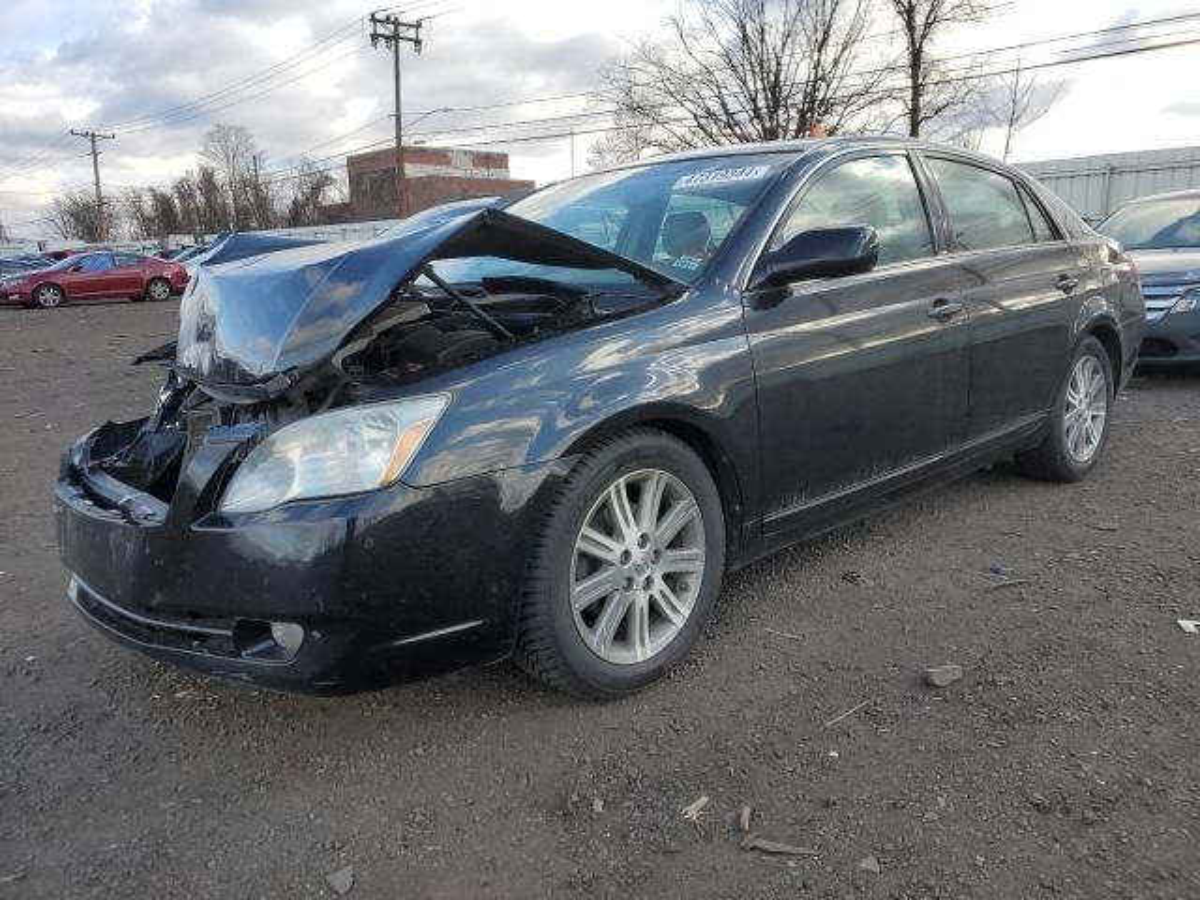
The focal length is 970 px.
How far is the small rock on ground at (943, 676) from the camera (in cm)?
287.7
